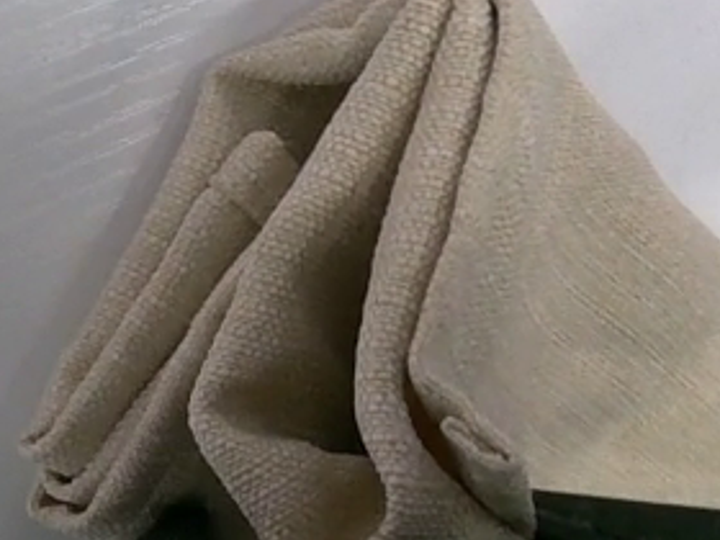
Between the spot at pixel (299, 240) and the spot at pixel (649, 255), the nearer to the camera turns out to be the spot at pixel (299, 240).
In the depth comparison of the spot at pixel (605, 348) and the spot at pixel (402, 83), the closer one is the spot at pixel (402, 83).
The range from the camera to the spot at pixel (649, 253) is 14.8 cm.
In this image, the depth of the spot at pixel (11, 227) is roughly 12.8 cm.
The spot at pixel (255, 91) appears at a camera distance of 13.6 cm.
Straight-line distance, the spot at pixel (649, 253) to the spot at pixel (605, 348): 1.5 cm.
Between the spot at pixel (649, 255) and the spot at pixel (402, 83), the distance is 5.0 cm.
